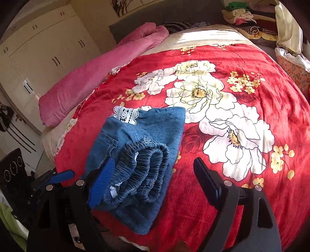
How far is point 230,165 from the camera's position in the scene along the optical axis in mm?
143

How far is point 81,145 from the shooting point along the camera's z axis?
0.33m

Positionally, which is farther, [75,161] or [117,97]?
[117,97]

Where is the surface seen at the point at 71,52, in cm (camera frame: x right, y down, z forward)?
(-181.0, -162.4, 173.6)

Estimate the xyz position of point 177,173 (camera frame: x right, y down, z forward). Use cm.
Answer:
(3.6, 7.1, 17.2)

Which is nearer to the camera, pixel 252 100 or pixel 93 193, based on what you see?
pixel 93 193

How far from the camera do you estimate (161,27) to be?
3.759 feet

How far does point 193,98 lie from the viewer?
256 millimetres

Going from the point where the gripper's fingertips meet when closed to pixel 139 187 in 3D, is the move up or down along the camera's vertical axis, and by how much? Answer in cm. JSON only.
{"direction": "down", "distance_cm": 4.5}

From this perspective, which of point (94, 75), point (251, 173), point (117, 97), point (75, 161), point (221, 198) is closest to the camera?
point (221, 198)

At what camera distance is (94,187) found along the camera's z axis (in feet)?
0.23

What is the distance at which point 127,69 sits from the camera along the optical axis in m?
0.60

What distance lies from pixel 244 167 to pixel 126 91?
1.308 feet

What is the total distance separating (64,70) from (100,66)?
199.8cm

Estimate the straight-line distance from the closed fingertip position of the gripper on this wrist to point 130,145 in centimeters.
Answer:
4.9

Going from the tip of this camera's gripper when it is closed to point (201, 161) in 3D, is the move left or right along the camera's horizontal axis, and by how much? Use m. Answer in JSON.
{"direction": "right", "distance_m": 0.043}

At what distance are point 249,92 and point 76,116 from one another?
27.30 inches

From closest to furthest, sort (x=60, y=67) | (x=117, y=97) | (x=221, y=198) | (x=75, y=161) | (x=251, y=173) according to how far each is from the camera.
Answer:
(x=221, y=198) < (x=251, y=173) < (x=75, y=161) < (x=117, y=97) < (x=60, y=67)

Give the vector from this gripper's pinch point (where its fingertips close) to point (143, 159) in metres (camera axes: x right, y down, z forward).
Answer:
(-0.015, 0.006, 0.026)

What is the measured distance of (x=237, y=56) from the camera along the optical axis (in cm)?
29.9

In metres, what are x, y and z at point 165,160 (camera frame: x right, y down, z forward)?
(0.016, 0.046, 0.164)

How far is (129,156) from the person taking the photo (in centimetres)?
15.4

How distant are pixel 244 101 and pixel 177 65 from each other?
0.30 meters

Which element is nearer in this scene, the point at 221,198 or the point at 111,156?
the point at 221,198

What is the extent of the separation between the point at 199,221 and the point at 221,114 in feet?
0.60

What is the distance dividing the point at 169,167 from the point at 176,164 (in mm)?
17

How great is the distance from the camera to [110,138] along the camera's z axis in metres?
0.20
